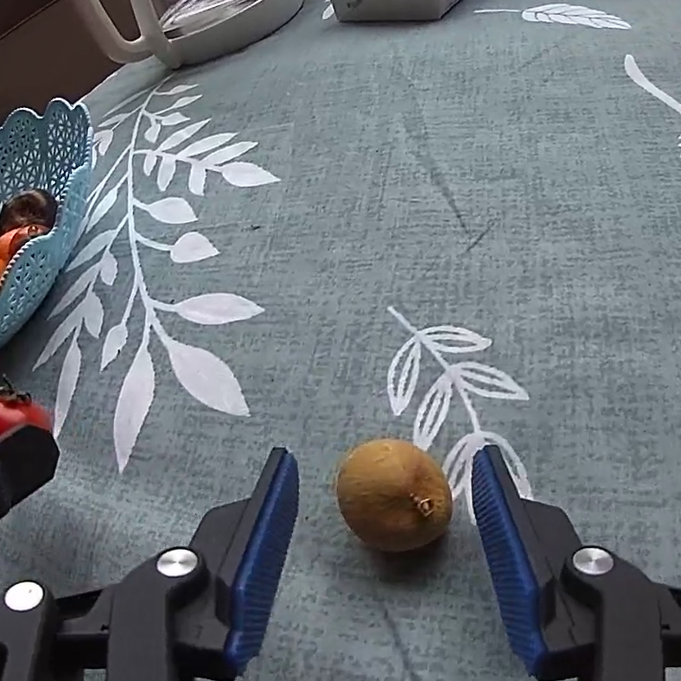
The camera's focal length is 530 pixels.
If a robot misplaced the brownish-yellow round fruit at (391, 489) onto the brownish fruit at (27, 208)'s location, which direction in the image fixes it, right or left?
Answer:
right
If this photo were rotated a quarter turn anticlockwise, which part would the brownish fruit at (27, 208) end up in, bottom or top?
Answer:
bottom
If the red tomato at (8, 408) were shoved sideways into the brownish-yellow round fruit at (391, 489), which side of the red tomato at (8, 408) would take the hit, right or left, as the camera sees it?
Answer:
right
If you were aiming the camera, would you swing it left or right to put the red tomato at (8, 408) dead centre?
Answer:
left
